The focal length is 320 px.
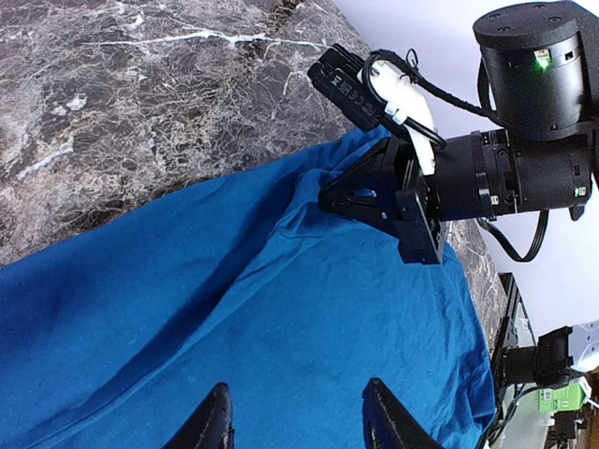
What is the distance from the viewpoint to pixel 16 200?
5.62 inches

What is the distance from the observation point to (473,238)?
0.470 m

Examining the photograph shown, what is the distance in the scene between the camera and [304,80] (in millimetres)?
327

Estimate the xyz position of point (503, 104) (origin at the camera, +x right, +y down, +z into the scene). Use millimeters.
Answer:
(111, -64, 135)

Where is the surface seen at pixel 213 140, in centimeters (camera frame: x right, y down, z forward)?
(-6.0, -6.6, 23.9)

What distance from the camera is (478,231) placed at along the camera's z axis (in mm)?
495

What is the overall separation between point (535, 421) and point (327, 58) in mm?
864

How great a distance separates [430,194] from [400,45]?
15.93 inches

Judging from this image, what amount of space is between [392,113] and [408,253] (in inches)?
3.60

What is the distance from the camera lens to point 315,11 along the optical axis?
40.1 centimetres

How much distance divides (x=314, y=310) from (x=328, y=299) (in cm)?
1.6

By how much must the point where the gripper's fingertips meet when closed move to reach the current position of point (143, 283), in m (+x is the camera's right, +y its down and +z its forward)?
(-0.089, -0.020, 0.081)

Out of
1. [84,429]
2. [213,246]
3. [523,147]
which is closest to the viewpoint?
[84,429]

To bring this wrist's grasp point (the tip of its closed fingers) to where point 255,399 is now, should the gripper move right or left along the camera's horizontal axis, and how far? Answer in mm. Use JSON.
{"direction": "left", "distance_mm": 26}

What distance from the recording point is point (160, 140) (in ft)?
0.696

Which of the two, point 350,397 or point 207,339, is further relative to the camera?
point 350,397

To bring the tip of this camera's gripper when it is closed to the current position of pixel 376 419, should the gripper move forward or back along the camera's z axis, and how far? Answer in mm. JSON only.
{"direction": "back", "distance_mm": 17}

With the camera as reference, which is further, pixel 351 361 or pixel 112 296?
pixel 351 361

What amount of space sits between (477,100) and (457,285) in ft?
1.009

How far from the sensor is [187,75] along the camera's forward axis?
24.1cm

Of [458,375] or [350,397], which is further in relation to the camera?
[458,375]

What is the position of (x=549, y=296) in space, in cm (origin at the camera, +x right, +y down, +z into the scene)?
(56.6, 15.4, 53.2)

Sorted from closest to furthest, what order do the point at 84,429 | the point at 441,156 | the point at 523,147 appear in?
the point at 84,429 → the point at 523,147 → the point at 441,156

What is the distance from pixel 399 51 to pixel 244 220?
1.427 feet

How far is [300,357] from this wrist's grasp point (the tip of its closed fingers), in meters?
0.139

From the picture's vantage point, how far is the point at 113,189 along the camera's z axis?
18.3cm

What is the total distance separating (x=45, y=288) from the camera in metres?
0.137
